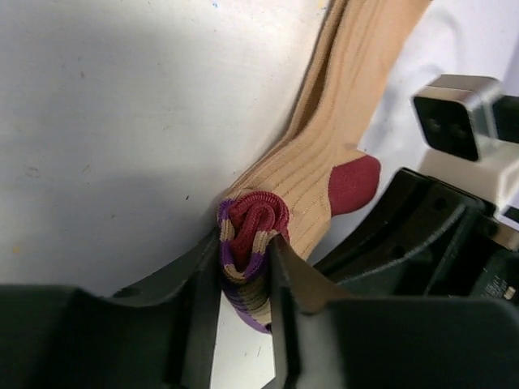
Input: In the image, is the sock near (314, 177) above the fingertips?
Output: yes
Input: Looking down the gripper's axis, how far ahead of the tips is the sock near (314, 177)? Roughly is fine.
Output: roughly 4 cm
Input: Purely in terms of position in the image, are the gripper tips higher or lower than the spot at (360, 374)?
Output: higher
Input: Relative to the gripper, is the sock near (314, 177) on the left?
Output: no
